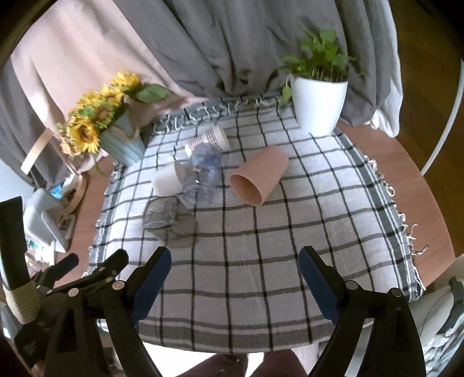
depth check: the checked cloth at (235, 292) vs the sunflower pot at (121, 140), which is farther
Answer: The sunflower pot.
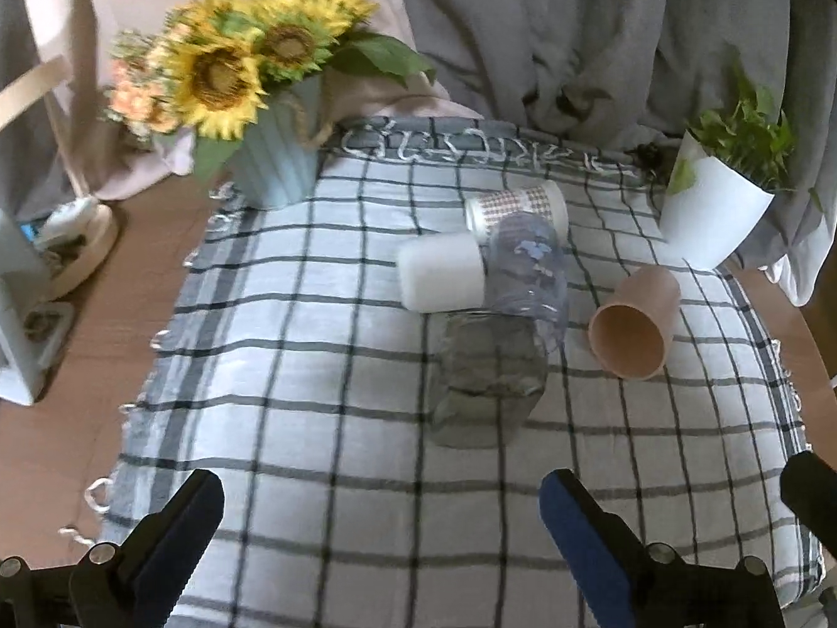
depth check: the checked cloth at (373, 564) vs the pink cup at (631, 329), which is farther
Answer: The pink cup.
